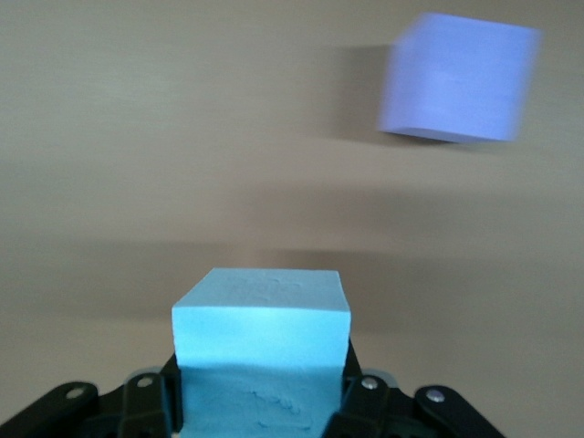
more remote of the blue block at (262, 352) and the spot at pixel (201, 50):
The spot at pixel (201, 50).
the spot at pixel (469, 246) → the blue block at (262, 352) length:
214 mm.
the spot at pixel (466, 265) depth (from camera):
280 mm.
